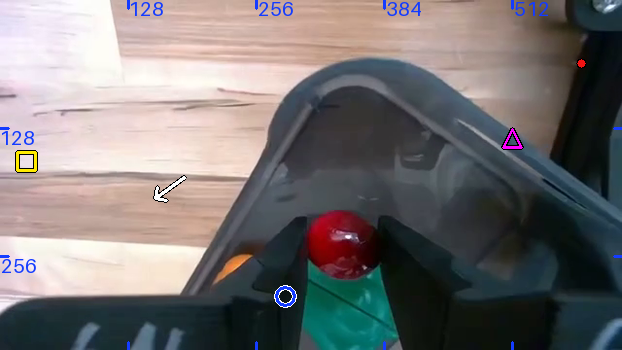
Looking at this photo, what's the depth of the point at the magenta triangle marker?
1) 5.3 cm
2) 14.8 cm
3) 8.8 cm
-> 2
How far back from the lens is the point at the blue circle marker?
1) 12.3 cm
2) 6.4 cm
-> 2
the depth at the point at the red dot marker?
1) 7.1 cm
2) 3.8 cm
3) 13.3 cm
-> 3
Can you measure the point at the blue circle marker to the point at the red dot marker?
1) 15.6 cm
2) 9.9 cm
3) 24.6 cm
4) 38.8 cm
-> 1
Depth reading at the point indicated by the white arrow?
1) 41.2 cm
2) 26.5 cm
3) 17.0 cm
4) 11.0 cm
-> 3
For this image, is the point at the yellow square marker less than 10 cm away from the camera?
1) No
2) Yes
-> 1
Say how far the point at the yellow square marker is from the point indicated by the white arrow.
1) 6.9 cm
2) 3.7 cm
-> 1
